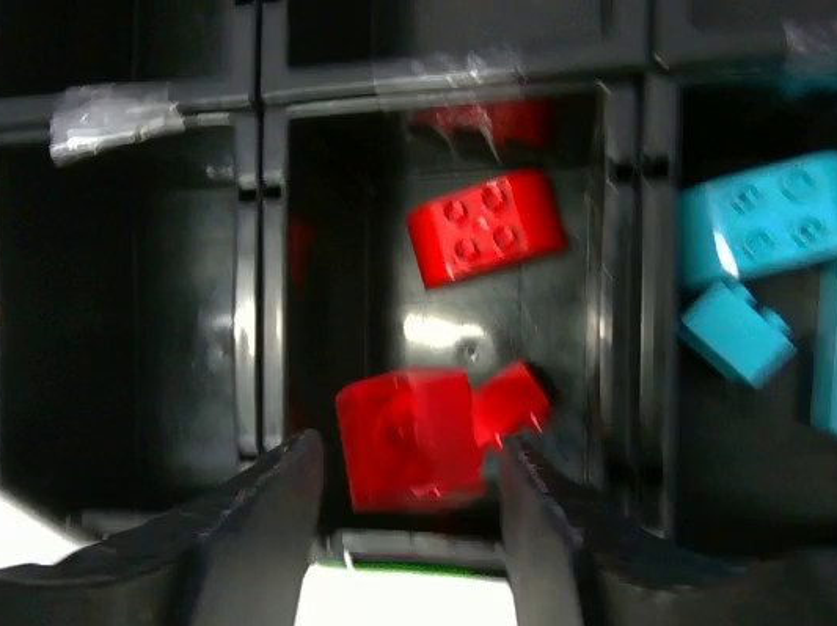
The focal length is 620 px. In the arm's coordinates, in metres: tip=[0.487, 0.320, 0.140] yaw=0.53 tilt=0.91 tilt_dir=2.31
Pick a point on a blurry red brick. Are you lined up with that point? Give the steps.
Blurry red brick: pixel (401, 432)
Where the gripper would land if lowered vertically: (478, 424)
Error right in the image ≈ -0.026 m
Error up in the image ≈ -0.003 m
Image right, in the arm's axes = (cos(yaw), sin(yaw)) = (cos(0.53), sin(0.53)) = (0.863, 0.506)
Image up, in the arm's axes = (-sin(yaw), cos(yaw)) = (-0.506, 0.863)
Move = error right × image right + error up × image up = -0.026 × (0.863, 0.506) + (-0.003) × (-0.506, 0.863) = (-0.021, -0.016) m
Target = tip + move = (0.487, 0.320) + (-0.021, -0.016) = (0.466, 0.304) m
Length of the move = √((-0.021)² + (-0.016)²) = 0.026 m
Lined up (within 0.02 m)? 0.026 ≥ 0.02, so no
